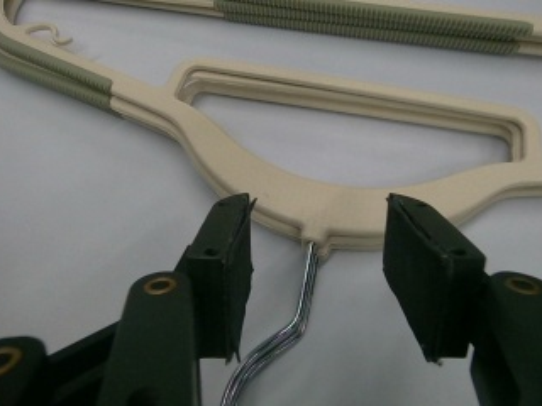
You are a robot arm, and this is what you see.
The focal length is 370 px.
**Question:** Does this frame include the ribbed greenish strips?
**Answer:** Yes

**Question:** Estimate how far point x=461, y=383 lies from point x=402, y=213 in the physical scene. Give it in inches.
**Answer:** 2.7 inches

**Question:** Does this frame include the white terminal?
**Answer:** No

